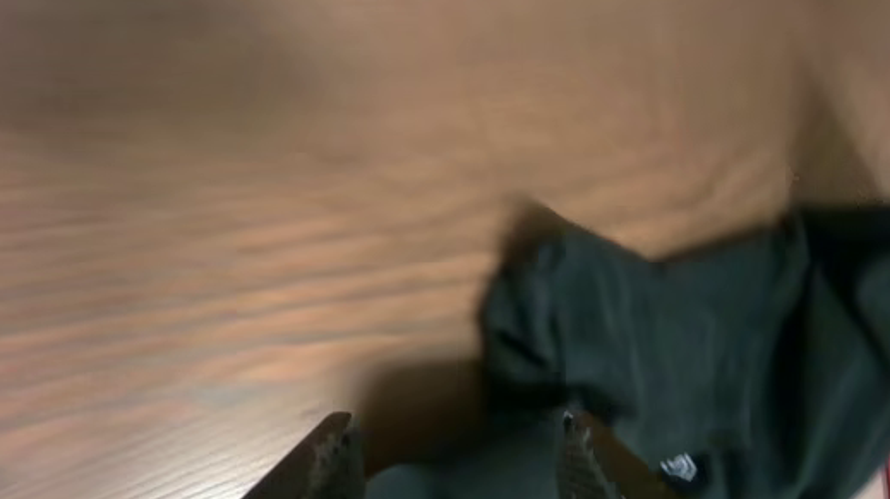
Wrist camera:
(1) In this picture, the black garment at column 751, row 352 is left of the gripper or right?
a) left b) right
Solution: b
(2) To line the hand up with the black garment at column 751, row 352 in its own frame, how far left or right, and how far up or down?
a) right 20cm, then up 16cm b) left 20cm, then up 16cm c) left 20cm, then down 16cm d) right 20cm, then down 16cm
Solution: d
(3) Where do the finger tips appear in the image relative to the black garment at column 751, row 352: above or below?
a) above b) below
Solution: b
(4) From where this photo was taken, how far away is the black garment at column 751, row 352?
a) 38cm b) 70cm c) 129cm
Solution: a
